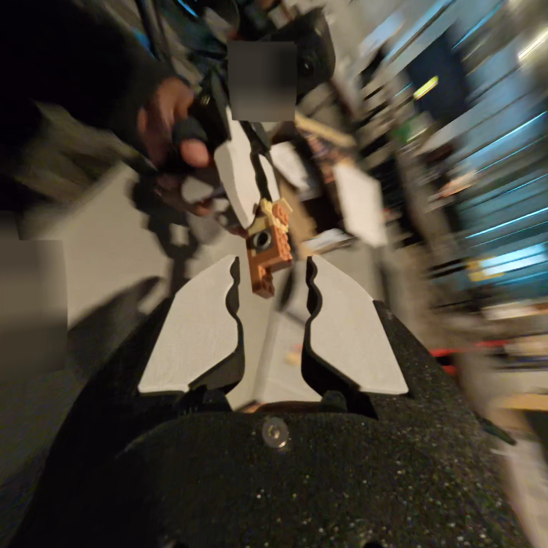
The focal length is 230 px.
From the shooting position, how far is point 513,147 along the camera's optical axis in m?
4.807

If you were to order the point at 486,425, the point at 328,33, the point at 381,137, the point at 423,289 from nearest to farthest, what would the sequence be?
the point at 328,33 < the point at 486,425 < the point at 381,137 < the point at 423,289

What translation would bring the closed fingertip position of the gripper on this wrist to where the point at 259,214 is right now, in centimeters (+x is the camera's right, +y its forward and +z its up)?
(-1.0, 1.2, 3.1)

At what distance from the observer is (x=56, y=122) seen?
3.173 feet

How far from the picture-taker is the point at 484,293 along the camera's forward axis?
369.0cm

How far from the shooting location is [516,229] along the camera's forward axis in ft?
16.282

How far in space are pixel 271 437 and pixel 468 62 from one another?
693.1cm

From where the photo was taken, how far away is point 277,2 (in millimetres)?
1670

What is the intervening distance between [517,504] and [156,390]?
61.3cm

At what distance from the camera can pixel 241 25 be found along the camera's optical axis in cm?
158.6

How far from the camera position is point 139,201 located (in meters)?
0.253

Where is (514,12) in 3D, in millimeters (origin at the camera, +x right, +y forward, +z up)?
(4041, 3868, 4396)

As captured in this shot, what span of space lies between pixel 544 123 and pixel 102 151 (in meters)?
7.302

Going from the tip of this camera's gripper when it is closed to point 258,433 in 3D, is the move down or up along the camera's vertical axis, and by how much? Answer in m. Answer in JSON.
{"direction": "down", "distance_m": 0.044}

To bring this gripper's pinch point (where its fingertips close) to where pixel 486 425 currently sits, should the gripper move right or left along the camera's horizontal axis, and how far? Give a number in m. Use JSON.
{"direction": "right", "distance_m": 0.390}

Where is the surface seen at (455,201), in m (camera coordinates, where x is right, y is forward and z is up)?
(2.696, 3.412, 1.082)

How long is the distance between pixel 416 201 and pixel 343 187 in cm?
245.8

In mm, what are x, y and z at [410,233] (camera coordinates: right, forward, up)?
(1618, 2724, 485)

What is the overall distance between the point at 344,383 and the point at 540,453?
1.959 ft

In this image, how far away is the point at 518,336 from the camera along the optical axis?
11.844ft

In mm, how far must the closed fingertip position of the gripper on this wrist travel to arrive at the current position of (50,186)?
1196

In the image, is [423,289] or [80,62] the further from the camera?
[423,289]

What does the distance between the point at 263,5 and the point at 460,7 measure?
17.514 ft

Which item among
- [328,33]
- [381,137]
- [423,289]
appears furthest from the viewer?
[423,289]

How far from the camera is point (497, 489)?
0.046 m

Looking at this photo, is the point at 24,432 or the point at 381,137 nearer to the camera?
the point at 24,432

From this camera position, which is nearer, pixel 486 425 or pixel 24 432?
pixel 24 432
